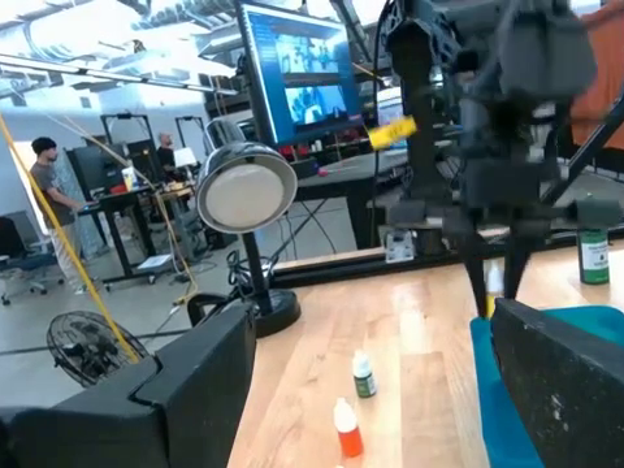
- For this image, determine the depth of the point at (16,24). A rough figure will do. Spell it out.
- fourteen feet
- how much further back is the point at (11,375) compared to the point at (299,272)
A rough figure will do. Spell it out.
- six feet
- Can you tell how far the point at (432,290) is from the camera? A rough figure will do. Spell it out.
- two feet
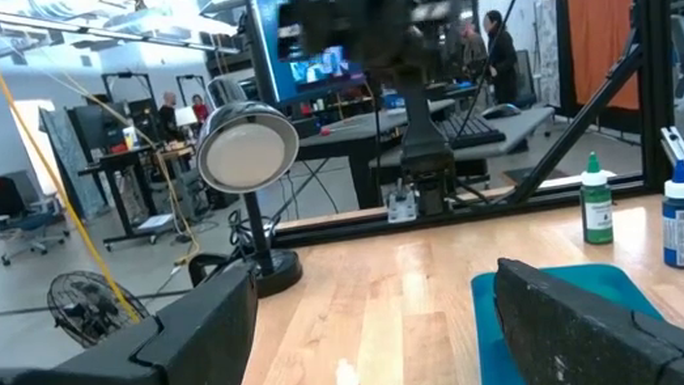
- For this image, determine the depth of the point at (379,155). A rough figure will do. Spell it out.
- four feet
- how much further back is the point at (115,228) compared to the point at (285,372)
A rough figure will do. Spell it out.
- eleven feet
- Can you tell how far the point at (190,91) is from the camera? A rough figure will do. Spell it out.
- sixteen feet
